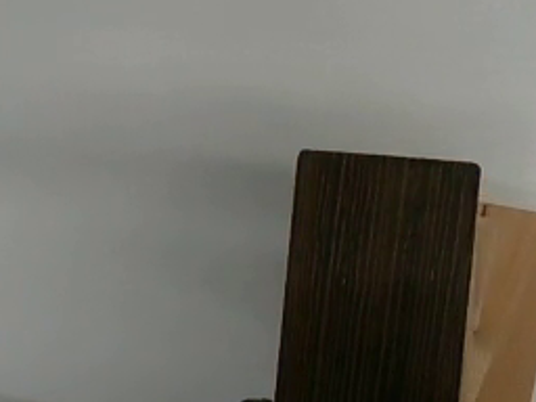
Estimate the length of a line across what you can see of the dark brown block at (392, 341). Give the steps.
Actual size ~ 2.9 cm
Edge pixels: (283, 331), (461, 348)
Size in pixels = sqrt((461 - 283)**2 + (348 - 331)**2) = 179 px
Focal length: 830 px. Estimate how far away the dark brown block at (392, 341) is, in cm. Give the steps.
Distance from the camera = focal length * actual size / size in pixels = 830 * 2.9 / 179 = 13.4 cm
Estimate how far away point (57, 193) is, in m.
0.28
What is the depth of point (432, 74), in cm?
25.5
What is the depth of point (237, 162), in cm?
26.7
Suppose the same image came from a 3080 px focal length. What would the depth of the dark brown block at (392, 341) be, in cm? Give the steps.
Distance from the camera = focal length * actual size / size in pixels = 3080 * 2.9 / 179 = 49.9 cm
